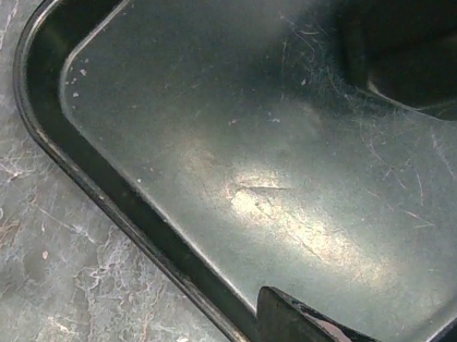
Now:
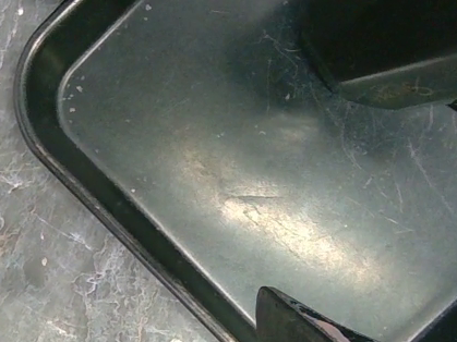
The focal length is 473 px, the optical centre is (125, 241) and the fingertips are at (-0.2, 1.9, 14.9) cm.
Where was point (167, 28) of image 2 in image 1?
[176, 8]
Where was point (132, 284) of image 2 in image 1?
[137, 279]
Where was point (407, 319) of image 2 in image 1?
[426, 318]
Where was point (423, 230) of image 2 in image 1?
[445, 224]
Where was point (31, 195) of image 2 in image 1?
[31, 185]
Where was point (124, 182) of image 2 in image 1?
[130, 171]
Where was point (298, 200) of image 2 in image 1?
[313, 192]
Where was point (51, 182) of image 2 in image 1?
[53, 171]
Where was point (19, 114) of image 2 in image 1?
[19, 99]
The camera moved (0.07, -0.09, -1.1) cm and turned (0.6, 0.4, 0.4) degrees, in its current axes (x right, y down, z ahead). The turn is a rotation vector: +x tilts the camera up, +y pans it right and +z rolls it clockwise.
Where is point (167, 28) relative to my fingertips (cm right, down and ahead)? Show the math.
Same point in image 1: (176, 8)
Lens distortion: small
Without the rotation = (176, 8) rotated by (-0.6, -0.4, -0.4) degrees = (171, 14)
Disparity in y = 14 - 28 = -14 px
Pixels from centre = 14 - 241 = -227 px
Depth = (focal length * move down - pixels from centre * move ahead) / disparity = (473 * (-0.09) - (-227) * (-1.1)) / (-14) = (-42.57 - 249.7) / (-14) = -292.27 / (-14) = 20.9 cm
Right of the camera = (x - centre x) * depth / focal length = (167 - 125) * 20.9 / 473 = 1.9 cm
Down from the camera = (y - centre y) * depth / focal length = (28 - 241) * 20.9 / 473 = -9.4 cm
Offset = (right, down, depth) - fingertips = (1.9, -9.4, 20.9) - (-0.2, 1.9, 14.9) = (2.1, -11.3, 6.0) cm
Between the fingers? no
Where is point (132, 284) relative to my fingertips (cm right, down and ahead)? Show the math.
Same point in image 1: (137, 279)
Lens distortion: small
Without the rotation = (137, 279) rotated by (-0.6, -0.4, -0.4) degrees = (134, 284)
Disparity in x = 134 - 132 = 2 px, too small to triangulate
Estimated depth: about 22.7 cm
Right of the camera = (x - centre x) * depth / focal length = (132 - 125) * 22.7 / 473 = 0.3 cm
Down from the camera = (y - centre y) * depth / focal length = (284 - 241) * 22.7 / 473 = 2.1 cm
Offset = (right, down, depth) - fingertips = (0.3, 2.1, 22.7) - (-0.2, 1.9, 14.9) = (0.5, 0.2, 7.8) cm
Between the fingers? no
